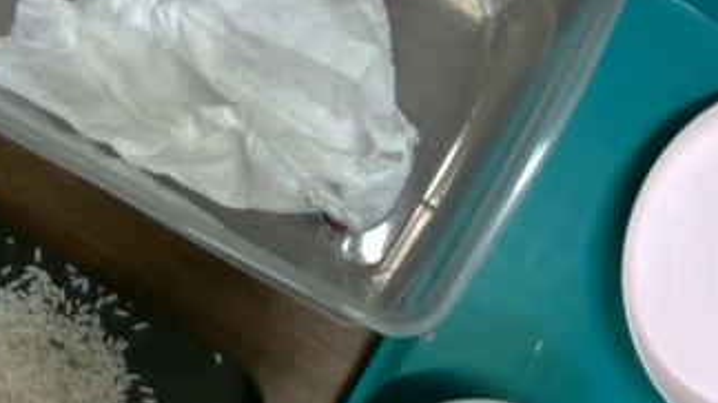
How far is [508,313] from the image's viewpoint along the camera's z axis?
35.6 cm

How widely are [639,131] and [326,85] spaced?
17.1 cm

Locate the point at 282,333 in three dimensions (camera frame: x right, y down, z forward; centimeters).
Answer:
(-3.7, 6.4, 34.8)

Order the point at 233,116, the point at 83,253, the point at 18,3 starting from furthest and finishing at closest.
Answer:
the point at 83,253
the point at 18,3
the point at 233,116

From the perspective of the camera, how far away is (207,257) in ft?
1.133

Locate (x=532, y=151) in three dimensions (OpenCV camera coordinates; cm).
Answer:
(6.1, -1.7, 25.4)

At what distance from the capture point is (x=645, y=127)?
1.196ft

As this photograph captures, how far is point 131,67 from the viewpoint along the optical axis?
0.998ft

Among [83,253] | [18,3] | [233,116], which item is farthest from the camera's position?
[83,253]

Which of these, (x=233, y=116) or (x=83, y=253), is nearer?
(x=233, y=116)

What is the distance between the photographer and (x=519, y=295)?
1.169 ft

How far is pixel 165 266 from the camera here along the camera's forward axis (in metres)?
0.344

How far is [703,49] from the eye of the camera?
14.48 inches

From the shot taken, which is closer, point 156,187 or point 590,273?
point 156,187

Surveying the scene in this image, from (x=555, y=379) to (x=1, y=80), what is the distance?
0.939ft

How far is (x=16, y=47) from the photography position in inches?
11.71

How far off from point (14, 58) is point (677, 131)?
311 millimetres

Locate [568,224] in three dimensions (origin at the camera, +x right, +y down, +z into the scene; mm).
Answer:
(105, 12, 360)

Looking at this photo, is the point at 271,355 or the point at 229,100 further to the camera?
the point at 271,355

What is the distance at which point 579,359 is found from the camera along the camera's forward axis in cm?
35.9

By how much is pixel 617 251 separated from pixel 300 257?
0.160 metres

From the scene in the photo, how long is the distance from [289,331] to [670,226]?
0.650 ft

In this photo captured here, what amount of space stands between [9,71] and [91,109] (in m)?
0.035
